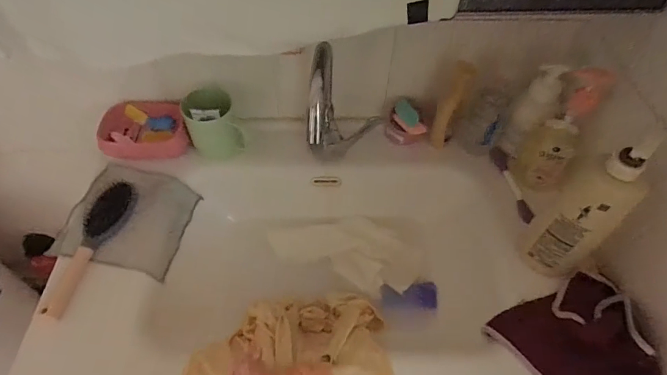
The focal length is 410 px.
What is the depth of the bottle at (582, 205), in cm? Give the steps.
Edge pixels: (657, 135), (535, 270)
Physical span across the line of sight ≈ 23.3 cm
Span in pixels = √((657 − 535)² + (270 − 135)²) = 182 px
Depth = focal length × physical span / span in pixels = 410 × 23.3 / 182 = 52.5 cm
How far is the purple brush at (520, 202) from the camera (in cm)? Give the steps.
Edge pixels: (494, 147), (531, 221)
Physical span across the line of sight ≈ 14.6 cm
Span in pixels = √((531 − 494)² + (221 − 147)²) = 83 px
Depth = focal length × physical span / span in pixels = 410 × 14.6 / 83 = 72.1 cm
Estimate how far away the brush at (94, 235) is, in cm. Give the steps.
Edge pixels: (130, 182), (40, 313)
Physical span across the line of sight ≈ 23.9 cm
Span in pixels = √((130 − 40)² + (313 − 182)²) = 159 px
Depth = focal length × physical span / span in pixels = 410 × 23.9 / 159 = 61.6 cm
